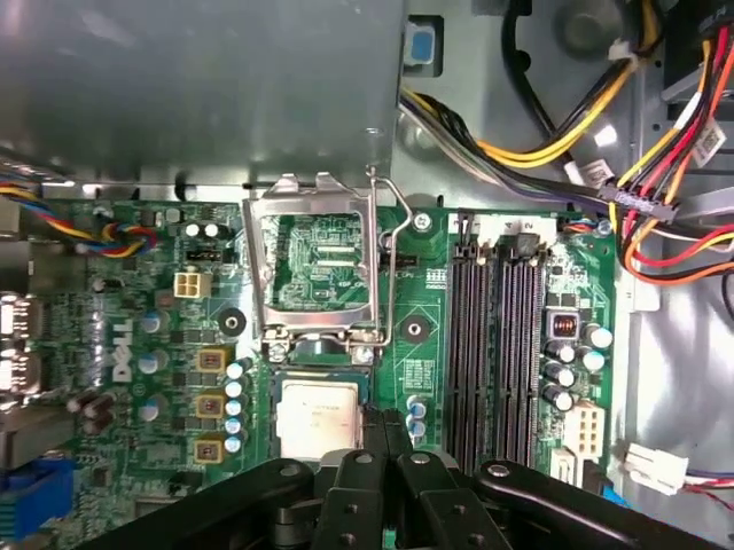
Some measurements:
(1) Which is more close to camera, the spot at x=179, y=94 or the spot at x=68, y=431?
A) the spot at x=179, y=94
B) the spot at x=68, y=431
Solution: A) the spot at x=179, y=94
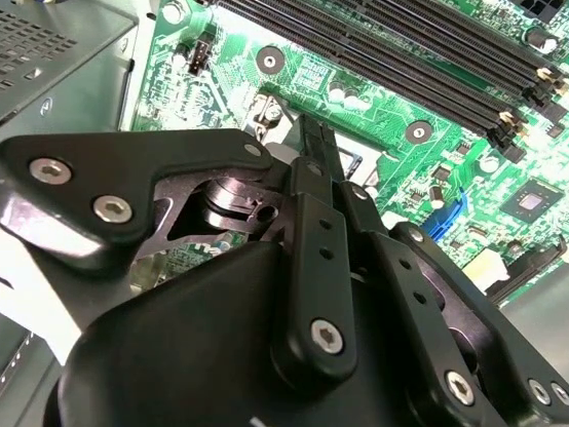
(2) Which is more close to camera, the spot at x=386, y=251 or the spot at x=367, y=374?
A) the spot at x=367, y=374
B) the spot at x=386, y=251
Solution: A) the spot at x=367, y=374
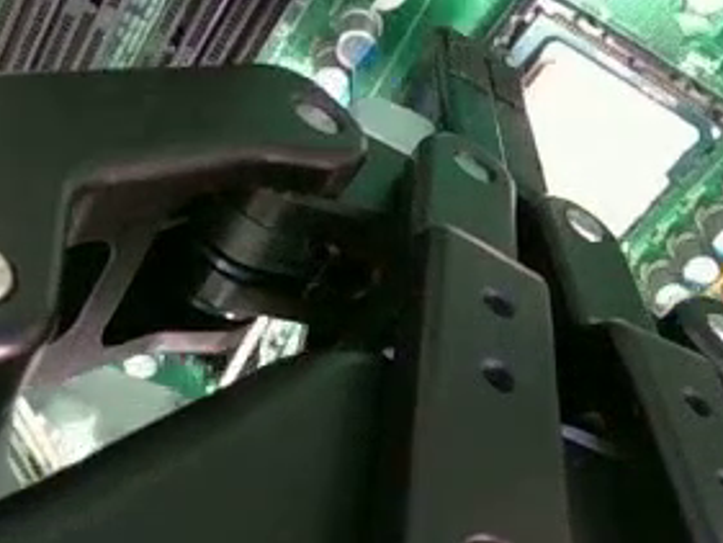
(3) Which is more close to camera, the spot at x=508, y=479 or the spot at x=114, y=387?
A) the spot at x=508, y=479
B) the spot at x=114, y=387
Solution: A) the spot at x=508, y=479
